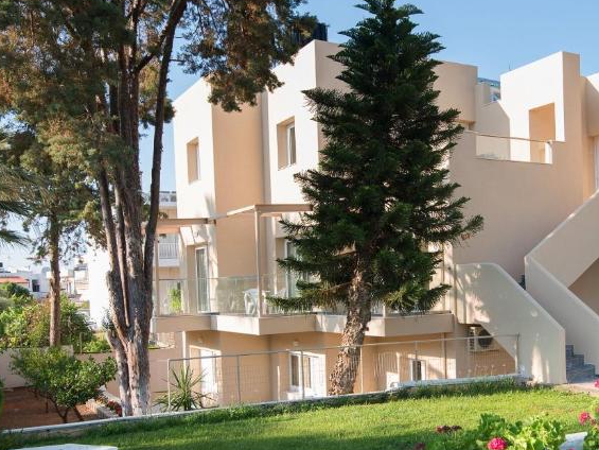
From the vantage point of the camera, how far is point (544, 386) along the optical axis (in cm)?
1326

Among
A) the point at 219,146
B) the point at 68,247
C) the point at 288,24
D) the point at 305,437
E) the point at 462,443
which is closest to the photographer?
the point at 462,443

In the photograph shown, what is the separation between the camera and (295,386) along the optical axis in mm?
20463

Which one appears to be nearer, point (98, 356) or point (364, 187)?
point (364, 187)

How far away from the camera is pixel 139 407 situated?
15.4m

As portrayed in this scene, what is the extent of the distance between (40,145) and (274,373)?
9296mm

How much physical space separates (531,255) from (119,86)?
9.54 meters

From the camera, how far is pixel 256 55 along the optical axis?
15367 millimetres

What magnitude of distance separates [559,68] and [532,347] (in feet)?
29.4

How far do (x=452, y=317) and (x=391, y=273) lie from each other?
128 inches

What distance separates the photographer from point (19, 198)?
18.8m

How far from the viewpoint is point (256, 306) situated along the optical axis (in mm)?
18107

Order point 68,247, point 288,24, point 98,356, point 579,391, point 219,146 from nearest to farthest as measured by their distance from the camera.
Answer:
point 579,391, point 288,24, point 219,146, point 98,356, point 68,247

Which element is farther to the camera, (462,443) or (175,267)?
(175,267)

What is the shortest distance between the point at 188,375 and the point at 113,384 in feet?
37.2

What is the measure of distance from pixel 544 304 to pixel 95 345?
18858 millimetres

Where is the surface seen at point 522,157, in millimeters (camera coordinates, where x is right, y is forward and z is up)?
(5956, 18515, 1809)

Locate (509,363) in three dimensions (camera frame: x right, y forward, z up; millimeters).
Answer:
(4813, 15826, -3181)

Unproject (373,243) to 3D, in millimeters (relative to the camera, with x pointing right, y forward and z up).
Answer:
(1477, 13996, -369)

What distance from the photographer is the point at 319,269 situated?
46.4ft

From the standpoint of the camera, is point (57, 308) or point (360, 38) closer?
point (360, 38)

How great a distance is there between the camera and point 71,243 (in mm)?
31678

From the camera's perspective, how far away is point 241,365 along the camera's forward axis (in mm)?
20714
